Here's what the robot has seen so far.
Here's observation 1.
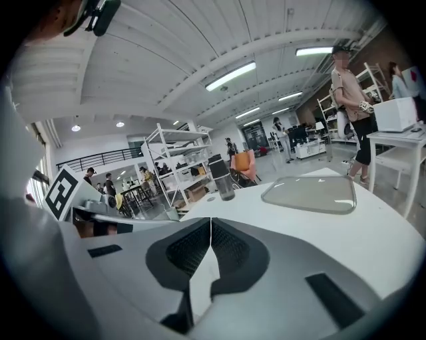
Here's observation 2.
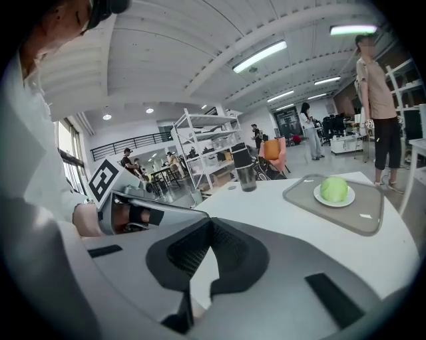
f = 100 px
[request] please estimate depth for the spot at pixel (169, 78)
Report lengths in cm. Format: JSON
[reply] {"value_cm": 170}
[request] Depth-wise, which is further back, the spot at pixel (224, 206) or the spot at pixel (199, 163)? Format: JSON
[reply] {"value": "spot at pixel (199, 163)"}
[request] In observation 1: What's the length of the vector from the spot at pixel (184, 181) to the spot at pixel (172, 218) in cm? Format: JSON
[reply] {"value_cm": 85}
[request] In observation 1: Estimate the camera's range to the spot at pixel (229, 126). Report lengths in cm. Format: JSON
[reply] {"value_cm": 539}
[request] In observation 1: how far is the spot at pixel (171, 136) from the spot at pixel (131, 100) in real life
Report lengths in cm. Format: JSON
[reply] {"value_cm": 134}
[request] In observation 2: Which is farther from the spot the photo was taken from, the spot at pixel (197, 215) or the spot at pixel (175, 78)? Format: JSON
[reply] {"value": "spot at pixel (175, 78)"}
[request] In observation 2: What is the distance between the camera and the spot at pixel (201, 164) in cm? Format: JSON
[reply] {"value_cm": 213}
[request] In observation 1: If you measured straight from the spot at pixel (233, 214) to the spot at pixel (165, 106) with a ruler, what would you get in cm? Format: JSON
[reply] {"value_cm": 293}
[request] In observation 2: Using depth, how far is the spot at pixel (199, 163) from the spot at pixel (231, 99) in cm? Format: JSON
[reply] {"value_cm": 315}
